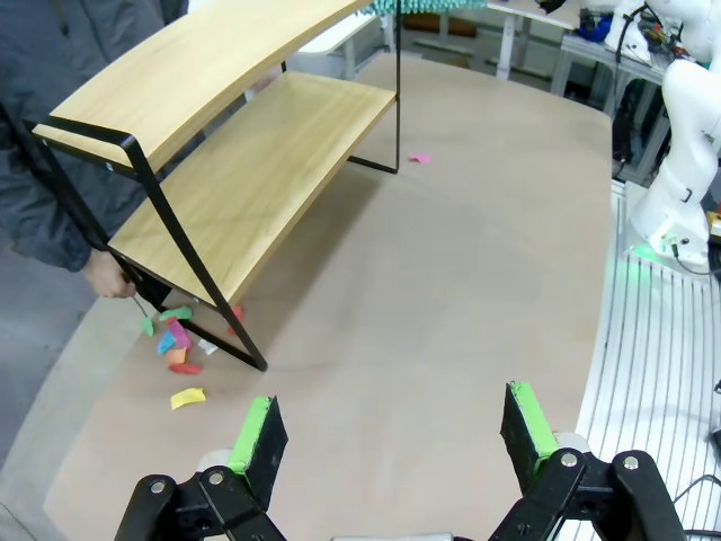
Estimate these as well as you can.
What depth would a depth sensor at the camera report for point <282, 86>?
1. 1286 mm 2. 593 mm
2. 593 mm
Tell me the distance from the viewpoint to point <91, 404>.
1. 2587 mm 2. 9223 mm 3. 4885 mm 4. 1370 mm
4. 1370 mm
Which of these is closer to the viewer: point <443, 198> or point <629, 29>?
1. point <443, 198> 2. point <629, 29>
1. point <443, 198>
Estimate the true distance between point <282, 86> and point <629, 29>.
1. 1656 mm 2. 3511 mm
1. 1656 mm
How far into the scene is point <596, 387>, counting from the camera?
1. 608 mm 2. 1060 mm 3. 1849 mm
1. 608 mm
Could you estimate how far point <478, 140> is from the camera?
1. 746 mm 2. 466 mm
1. 746 mm
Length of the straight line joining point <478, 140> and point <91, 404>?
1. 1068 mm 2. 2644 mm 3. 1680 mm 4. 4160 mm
3. 1680 mm
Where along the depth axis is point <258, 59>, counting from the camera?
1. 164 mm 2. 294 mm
2. 294 mm
